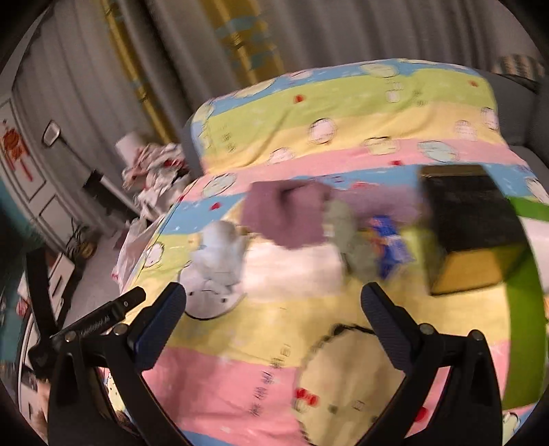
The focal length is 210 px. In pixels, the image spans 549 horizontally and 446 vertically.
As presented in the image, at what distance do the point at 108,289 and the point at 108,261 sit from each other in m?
0.337

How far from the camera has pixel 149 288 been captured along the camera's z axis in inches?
13.71

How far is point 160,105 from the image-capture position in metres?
0.849

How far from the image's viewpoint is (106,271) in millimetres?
1256

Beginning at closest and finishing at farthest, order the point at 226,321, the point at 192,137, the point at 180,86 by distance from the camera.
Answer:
the point at 226,321 → the point at 192,137 → the point at 180,86

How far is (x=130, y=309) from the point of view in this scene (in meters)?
0.166

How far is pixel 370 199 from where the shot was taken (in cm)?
23.2

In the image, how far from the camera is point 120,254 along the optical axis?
0.624m

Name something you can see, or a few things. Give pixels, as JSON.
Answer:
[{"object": "green-rimmed open box", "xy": [525, 285]}]

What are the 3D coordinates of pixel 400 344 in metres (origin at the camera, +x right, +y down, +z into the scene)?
(0.050, 0.047, 0.063)

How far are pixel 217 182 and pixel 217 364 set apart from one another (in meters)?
0.455

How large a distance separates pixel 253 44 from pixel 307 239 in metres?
0.914

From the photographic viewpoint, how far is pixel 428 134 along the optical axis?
40.2 cm

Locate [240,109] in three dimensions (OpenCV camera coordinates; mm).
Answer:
(-101, -328, 536)

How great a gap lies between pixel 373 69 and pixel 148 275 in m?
0.769

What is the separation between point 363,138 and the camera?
0.471 meters

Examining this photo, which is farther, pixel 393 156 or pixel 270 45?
pixel 270 45

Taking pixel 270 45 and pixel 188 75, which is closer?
pixel 270 45
